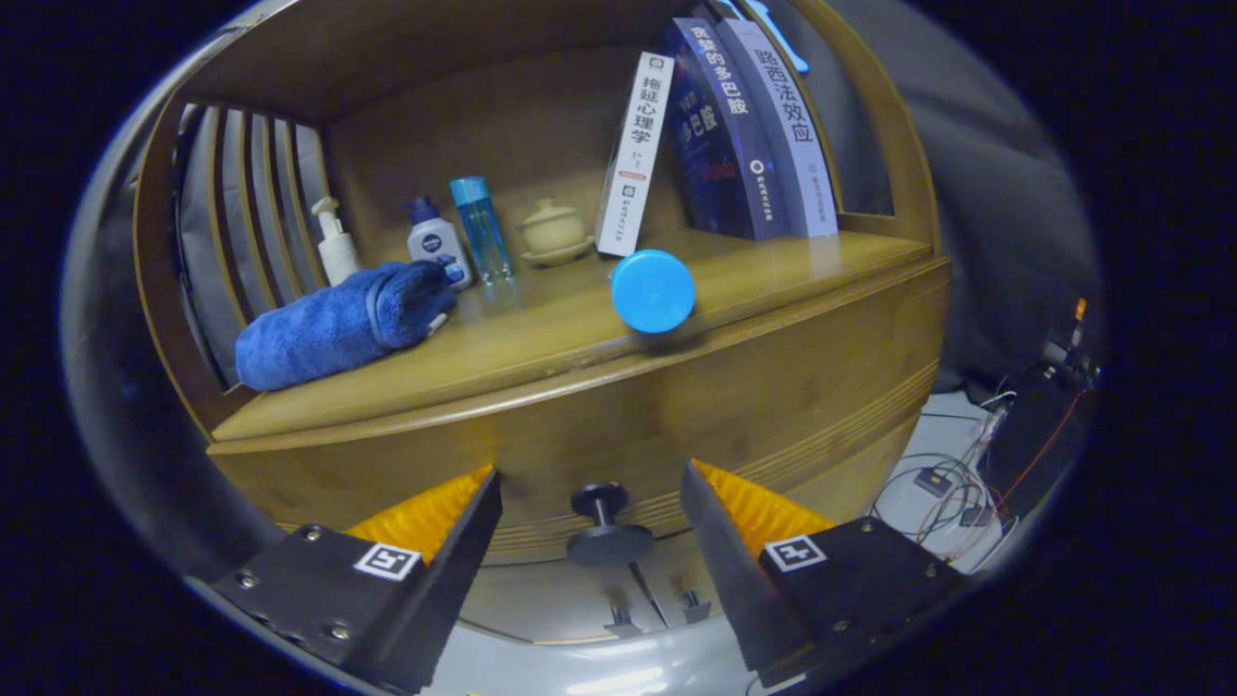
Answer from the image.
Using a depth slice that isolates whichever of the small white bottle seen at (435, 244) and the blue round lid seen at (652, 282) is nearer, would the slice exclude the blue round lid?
No

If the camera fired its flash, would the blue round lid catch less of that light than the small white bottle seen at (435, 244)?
No

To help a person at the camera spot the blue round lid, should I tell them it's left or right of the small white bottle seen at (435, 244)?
Right

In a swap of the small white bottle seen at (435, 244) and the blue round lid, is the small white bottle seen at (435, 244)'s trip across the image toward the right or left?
Right

